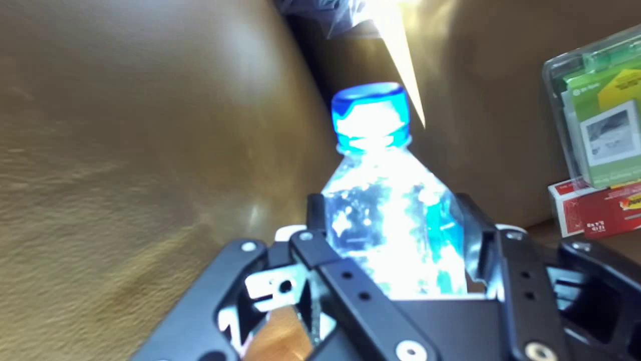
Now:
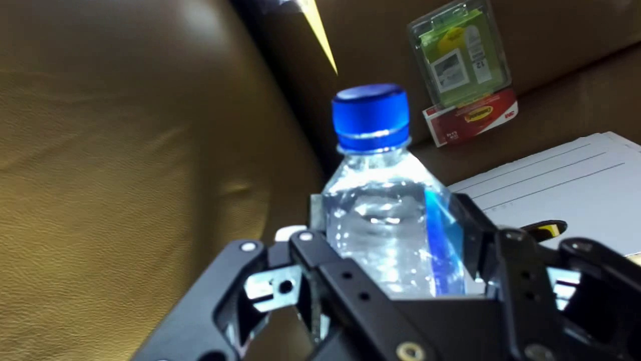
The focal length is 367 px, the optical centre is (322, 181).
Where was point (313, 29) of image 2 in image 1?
[394, 60]
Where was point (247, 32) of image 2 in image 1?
[305, 61]
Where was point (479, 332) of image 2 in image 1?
on the gripper
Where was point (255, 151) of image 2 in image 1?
hidden
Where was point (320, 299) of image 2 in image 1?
on the gripper
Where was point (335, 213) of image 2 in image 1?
moved
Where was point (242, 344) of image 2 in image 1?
on the gripper
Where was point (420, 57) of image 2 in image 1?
[559, 109]
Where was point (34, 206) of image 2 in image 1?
out of view
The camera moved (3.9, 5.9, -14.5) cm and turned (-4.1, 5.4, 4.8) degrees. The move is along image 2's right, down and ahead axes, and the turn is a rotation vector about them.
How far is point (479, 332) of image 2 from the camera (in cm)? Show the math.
In image 1: it moves with the camera, so can't triangulate
Depth by eye ≈ 8.6 cm
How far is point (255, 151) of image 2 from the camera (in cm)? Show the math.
In image 1: hidden, so can't triangulate
Depth by eye ≈ 37.8 cm
